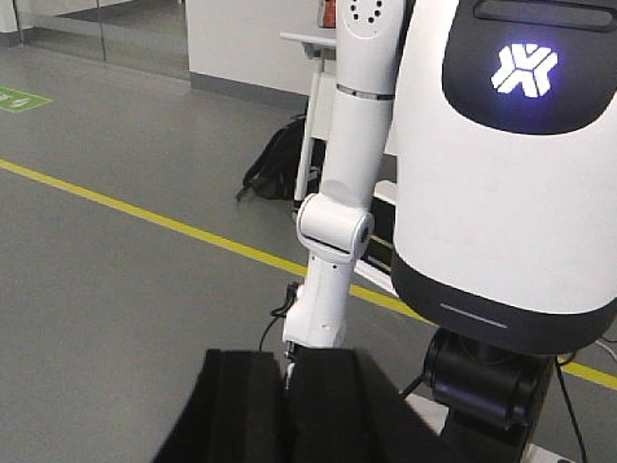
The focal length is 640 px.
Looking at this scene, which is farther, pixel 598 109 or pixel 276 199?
pixel 276 199

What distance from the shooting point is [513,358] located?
2.719 feet

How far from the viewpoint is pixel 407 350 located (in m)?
1.961

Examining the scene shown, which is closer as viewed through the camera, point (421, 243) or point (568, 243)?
point (568, 243)

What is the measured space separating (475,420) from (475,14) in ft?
2.165

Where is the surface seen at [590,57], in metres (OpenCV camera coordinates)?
(0.253, -0.157, 0.589)

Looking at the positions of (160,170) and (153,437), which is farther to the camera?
(160,170)

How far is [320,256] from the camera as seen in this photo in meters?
0.899

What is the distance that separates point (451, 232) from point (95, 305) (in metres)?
1.645

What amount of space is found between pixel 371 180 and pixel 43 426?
1.227 m

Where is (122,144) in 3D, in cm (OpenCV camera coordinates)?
(-97.3, -45.6, 330.9)

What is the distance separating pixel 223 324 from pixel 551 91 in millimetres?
1555

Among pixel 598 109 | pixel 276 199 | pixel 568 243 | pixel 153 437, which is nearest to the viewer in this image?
pixel 598 109

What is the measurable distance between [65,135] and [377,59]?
2.990 m

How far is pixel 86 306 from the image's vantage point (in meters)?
2.072

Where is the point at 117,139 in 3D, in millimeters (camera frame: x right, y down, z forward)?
(-1016, -491, 3361)

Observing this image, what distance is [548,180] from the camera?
0.625m

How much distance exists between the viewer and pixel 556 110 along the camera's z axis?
1.975ft

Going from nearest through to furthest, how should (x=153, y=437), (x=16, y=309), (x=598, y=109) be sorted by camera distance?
(x=598, y=109) → (x=153, y=437) → (x=16, y=309)

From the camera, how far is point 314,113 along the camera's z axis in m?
2.470

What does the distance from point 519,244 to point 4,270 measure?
80.42 inches

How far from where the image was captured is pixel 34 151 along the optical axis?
3.192 meters

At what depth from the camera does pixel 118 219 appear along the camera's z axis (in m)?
2.590
